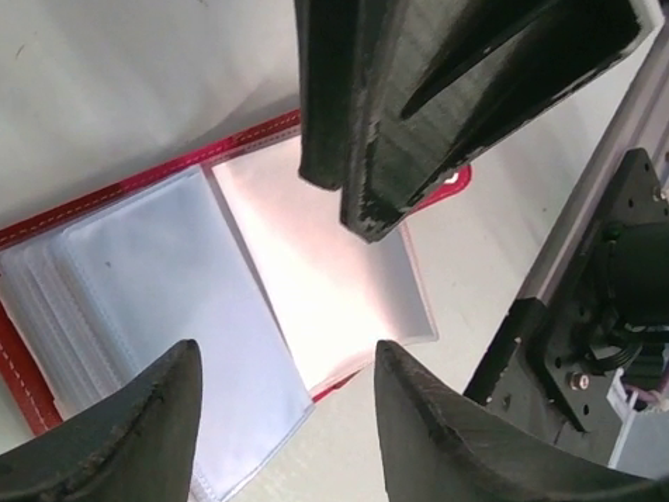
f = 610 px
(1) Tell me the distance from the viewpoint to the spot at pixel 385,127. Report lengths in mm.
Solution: 141 mm.
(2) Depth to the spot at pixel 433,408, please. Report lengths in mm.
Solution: 97 mm.
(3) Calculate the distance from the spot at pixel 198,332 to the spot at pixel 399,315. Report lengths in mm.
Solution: 97 mm.
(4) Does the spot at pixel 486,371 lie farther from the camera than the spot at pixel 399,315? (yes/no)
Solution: Yes.
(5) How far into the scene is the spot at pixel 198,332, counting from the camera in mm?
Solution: 185 mm.
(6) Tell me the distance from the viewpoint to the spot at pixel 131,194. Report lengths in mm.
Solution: 182 mm.
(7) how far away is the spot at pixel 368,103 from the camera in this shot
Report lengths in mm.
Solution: 137 mm.
